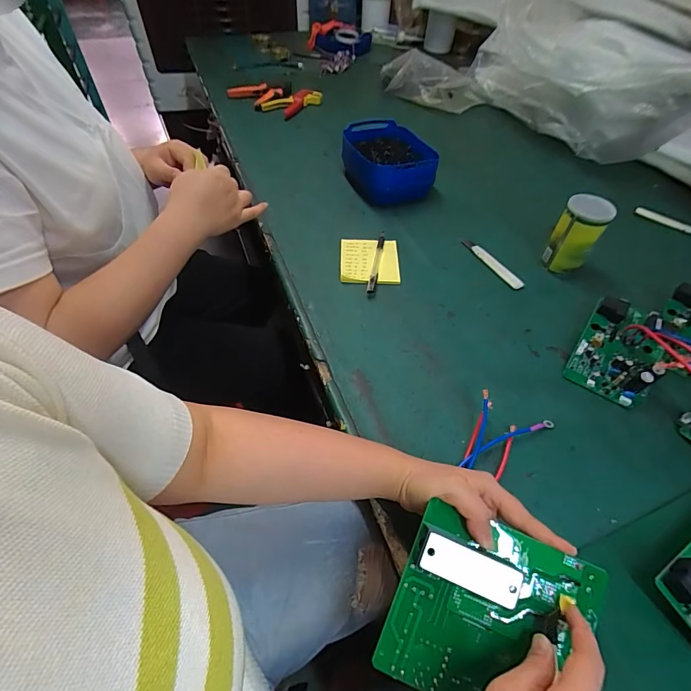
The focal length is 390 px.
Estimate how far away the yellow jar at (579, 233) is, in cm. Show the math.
Edge pixels: (601, 197), (549, 271)
Physical size across the view ≈ 14.4 cm
Apparent size = √((601 − 549)² + (271 − 197)²) = 90 px
Depth = focal length × physical size / apparent size = 390 × 14.4 / 90 = 62.4 cm
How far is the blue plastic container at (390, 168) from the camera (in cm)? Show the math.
Edge pixels: (342, 160), (439, 160)
Physical size across the view ≈ 20.1 cm
Apparent size = 439 − 342 = 97 px
Depth = focal length × physical size / apparent size = 390 × 20.1 / 97 = 80.8 cm
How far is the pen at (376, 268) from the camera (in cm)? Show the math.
Edge pixels: (382, 234), (370, 296)
Physical size across the view ≈ 10.5 cm
Apparent size = √((382 − 370)² + (296 − 234)²) = 63 px
Depth = focal length × physical size / apparent size = 390 × 10.5 / 63 = 65.0 cm
